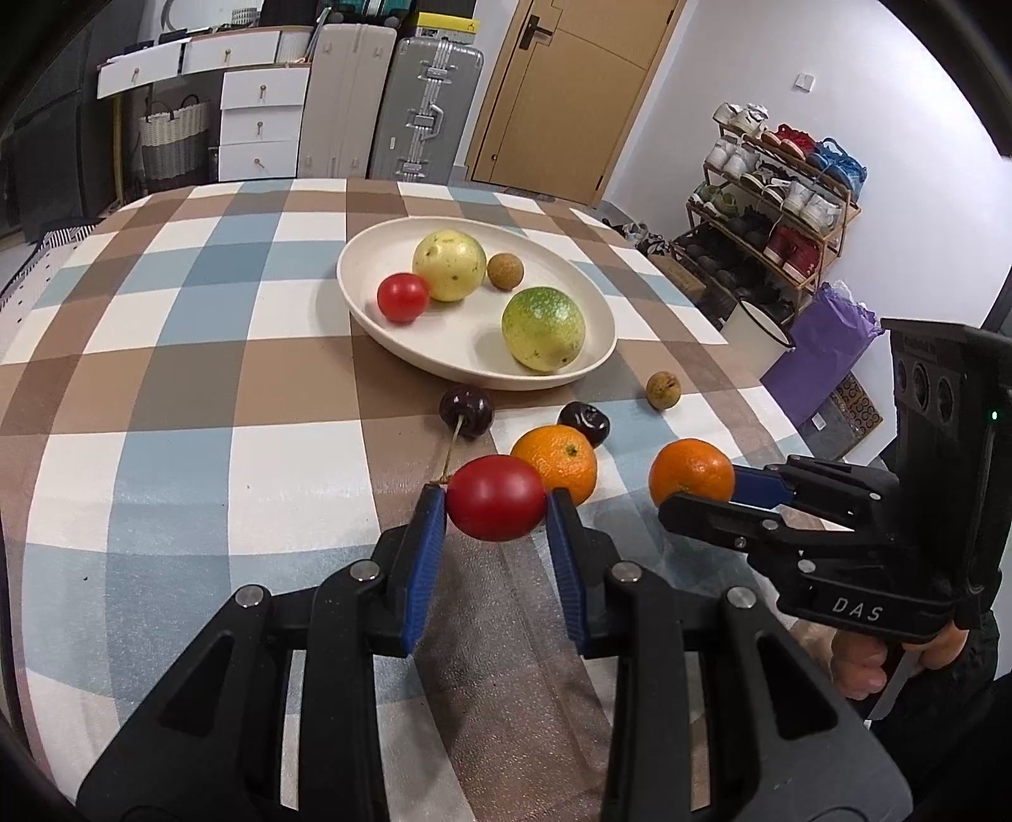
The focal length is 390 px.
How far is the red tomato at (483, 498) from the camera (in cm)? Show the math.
True size ≈ 3.2 cm
Opposite edges: (446, 498), (546, 498)
Size in the image = 546 - 446 = 100 px
Distance = focal length · true size / size in the image = 390 · 3.2 / 100 = 12.5 cm
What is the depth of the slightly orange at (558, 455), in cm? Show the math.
True size ≈ 3.8 cm
Opposite edges: (532, 430), (594, 490)
Size in the image = √((594 - 532)² + (490 - 430)²) = 86 px
Distance = focal length · true size / size in the image = 390 · 3.8 / 86 = 17.2 cm
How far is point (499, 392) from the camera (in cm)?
22.4
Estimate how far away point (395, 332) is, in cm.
22.9
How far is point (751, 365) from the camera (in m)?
1.086
